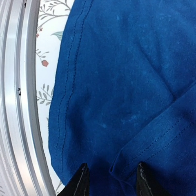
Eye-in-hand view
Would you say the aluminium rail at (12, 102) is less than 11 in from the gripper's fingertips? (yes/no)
Yes
